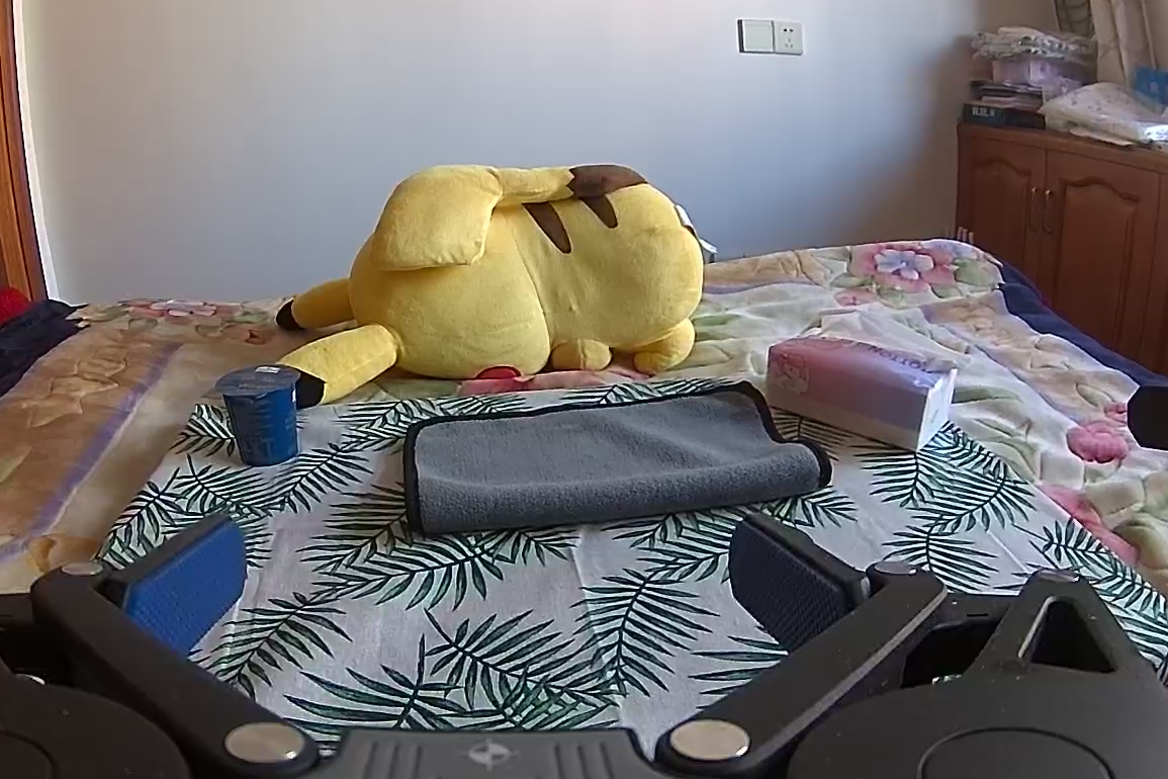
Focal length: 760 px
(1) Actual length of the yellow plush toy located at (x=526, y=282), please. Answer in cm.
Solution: I make the yellow plush toy located at (x=526, y=282) about 37.9 centimeters.
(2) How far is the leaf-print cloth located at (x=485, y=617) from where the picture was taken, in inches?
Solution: Approximately 15.2 inches.
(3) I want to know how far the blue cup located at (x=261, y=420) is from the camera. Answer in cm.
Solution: Roughly 55.3 centimeters from the viewpoint.
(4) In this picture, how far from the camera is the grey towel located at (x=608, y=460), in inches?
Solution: The depth is 21.0 inches.
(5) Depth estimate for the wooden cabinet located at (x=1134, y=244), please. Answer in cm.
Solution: 108.9 centimeters, roughly.
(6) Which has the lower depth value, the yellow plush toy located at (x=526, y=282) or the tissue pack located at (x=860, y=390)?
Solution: The tissue pack is the nearer one.
